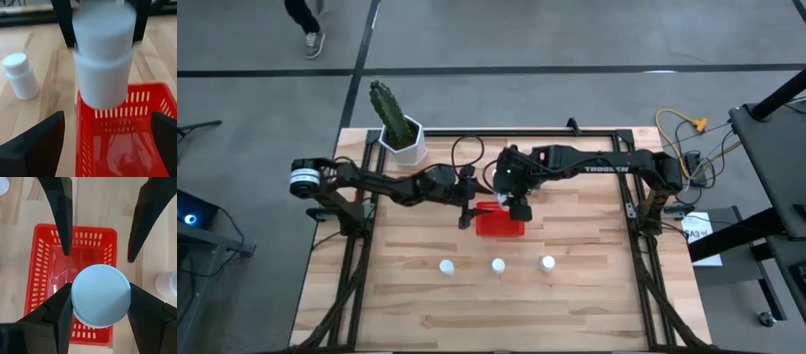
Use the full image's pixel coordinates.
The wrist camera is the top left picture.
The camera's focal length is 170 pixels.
Let me know the depth of the basket at (x=171, y=105). [centimetres] Reply in plain English.
Answer: The camera sees the basket at (x=171, y=105) at a depth of 19.5 centimeters.
the depth at pixel (x=107, y=143)? [centimetres] Reply in plain English.
Answer: From where the picture was taken, pixel (x=107, y=143) is about 22.3 centimeters away.
Depth reading at the held bottle at (x=103, y=57)? [centimetres] Reply in plain English.
Answer: The depth of the held bottle at (x=103, y=57) is 9.2 centimeters.
Tell me the distance from the viewpoint to pixel (x=19, y=50). [centimetres] Reply in plain English.
Answer: Pixel (x=19, y=50) sits 41.4 centimeters from the camera.
Which of pixel (x=78, y=57) and pixel (x=25, y=58) is at the front, depth-wise? Reply in plain English.
Answer: From the camera's viewpoint, the closer of pixel (x=78, y=57) and pixel (x=25, y=58) is pixel (x=78, y=57).
Which sits in front relative to the camera, pixel (x=33, y=141) or pixel (x=156, y=105)? Reply in plain English.
Answer: Between pixel (x=33, y=141) and pixel (x=156, y=105), the one closer to the camera is pixel (x=33, y=141).
